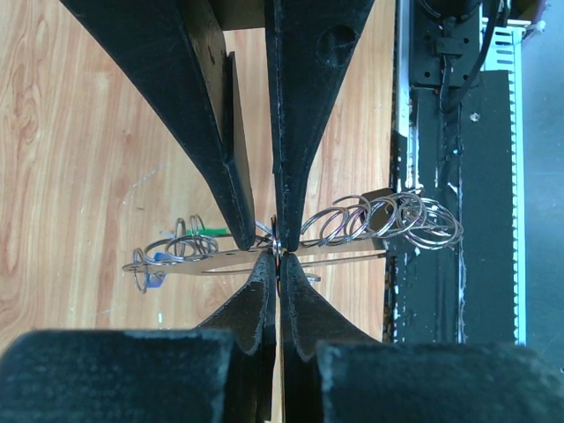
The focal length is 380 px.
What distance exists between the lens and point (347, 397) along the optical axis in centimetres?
3.2

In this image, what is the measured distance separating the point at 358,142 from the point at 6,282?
0.36 m

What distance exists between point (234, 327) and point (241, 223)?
0.05 meters

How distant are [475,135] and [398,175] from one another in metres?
0.09

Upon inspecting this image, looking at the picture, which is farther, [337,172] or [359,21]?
[337,172]

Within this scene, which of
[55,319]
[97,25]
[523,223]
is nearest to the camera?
[97,25]

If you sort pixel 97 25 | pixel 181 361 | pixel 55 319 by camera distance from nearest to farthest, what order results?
pixel 181 361 < pixel 97 25 < pixel 55 319

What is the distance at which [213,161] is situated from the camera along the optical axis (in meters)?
0.10

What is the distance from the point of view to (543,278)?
371mm

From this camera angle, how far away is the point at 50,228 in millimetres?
364

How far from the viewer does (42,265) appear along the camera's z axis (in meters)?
0.36

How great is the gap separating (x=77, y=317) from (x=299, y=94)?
0.35 metres

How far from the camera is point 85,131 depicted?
376 mm

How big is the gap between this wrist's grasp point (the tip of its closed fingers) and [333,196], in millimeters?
236

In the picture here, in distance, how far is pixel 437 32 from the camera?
394mm

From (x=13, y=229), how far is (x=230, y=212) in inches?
13.52

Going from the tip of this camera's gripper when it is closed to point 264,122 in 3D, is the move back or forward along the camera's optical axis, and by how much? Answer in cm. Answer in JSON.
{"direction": "forward", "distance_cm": 23.3}

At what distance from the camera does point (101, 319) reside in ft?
1.17

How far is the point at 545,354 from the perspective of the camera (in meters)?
0.36

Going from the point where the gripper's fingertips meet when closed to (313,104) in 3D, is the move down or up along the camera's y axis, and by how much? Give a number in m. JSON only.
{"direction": "up", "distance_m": 0.044}

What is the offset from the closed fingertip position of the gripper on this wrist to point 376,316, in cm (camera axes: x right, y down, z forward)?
(9.2, 8.2, 21.5)

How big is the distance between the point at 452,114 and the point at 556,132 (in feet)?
0.36

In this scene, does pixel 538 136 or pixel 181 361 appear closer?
pixel 181 361

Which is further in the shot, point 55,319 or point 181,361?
point 55,319

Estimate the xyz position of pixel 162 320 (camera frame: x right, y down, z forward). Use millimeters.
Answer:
(-113, 103, 358)

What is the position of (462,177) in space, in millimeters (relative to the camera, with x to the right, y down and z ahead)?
(180, -34, 380)

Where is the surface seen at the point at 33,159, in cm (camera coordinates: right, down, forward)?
(-24.4, -5.1, 37.1)
